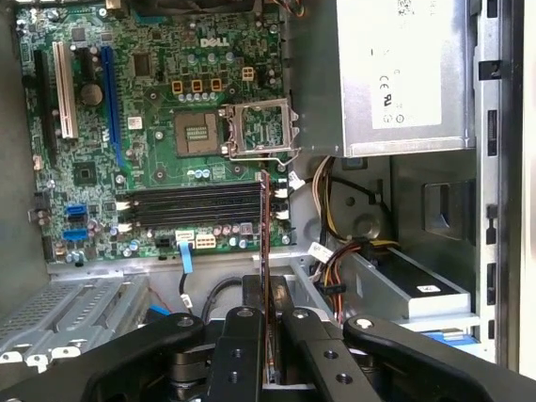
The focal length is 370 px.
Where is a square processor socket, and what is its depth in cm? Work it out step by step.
Pixel: (196, 129)
Edge pixels: (175, 135), (218, 131)
Size in the image = √((218 - 175)² + (135 - 131)²) = 43 px
Real size ≈ 4.2 cm
Depth = focal length · real size / size in the image = 370 · 4.2 / 43 = 36.1 cm
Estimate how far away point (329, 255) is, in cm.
34.8
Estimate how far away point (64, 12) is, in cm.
34.3
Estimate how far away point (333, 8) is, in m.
0.221
